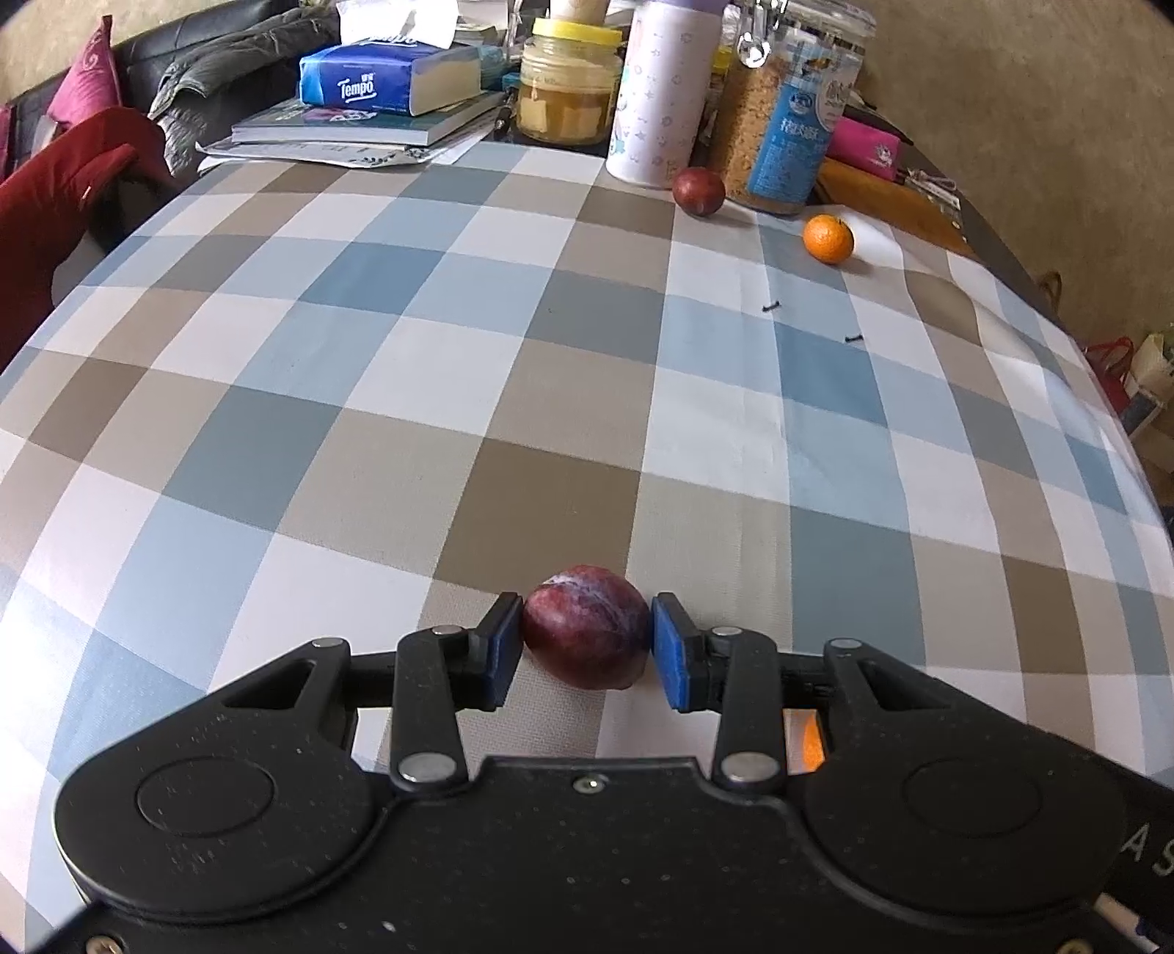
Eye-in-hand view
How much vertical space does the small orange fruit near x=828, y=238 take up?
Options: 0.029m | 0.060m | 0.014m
0.029m
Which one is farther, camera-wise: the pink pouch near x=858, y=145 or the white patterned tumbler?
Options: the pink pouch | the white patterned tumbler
the pink pouch
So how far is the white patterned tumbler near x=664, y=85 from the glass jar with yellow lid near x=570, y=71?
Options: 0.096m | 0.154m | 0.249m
0.096m
